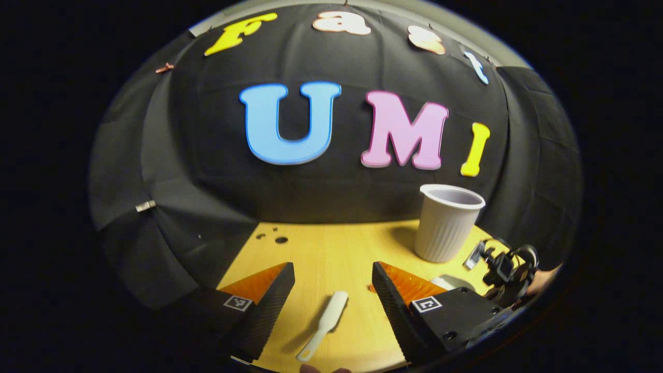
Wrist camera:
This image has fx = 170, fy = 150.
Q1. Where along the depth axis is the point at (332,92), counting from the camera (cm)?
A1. 40 centimetres.

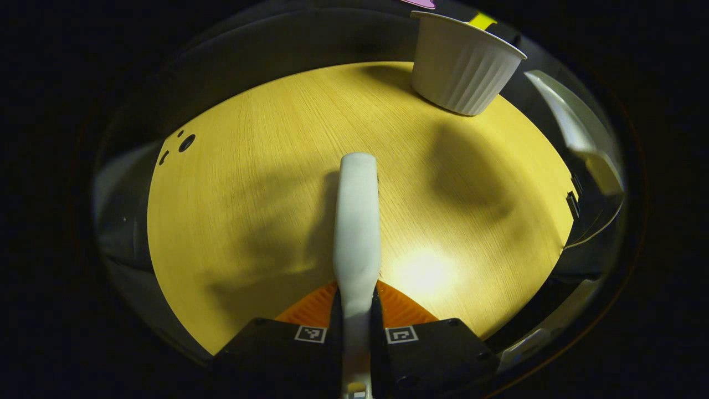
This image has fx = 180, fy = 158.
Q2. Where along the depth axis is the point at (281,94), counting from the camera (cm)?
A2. 23 centimetres.

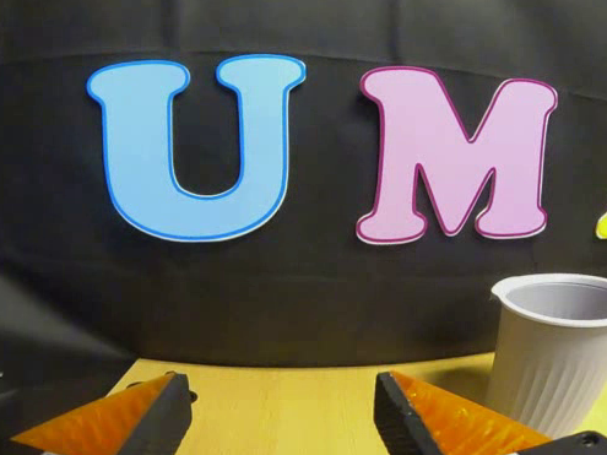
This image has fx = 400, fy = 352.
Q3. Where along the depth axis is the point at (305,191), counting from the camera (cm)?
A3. 53 centimetres.

